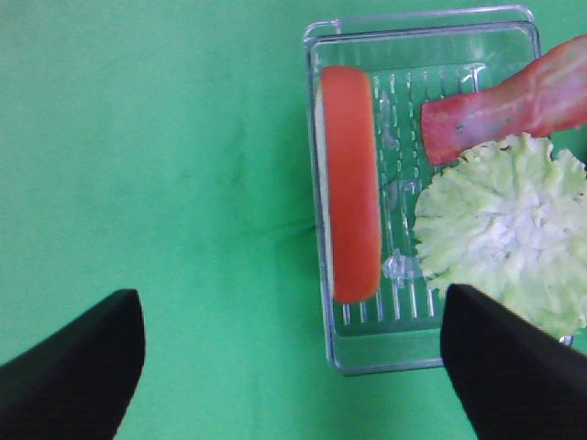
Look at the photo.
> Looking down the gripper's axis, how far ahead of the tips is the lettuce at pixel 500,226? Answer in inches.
5.9 inches
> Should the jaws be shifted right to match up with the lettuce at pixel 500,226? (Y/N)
Y
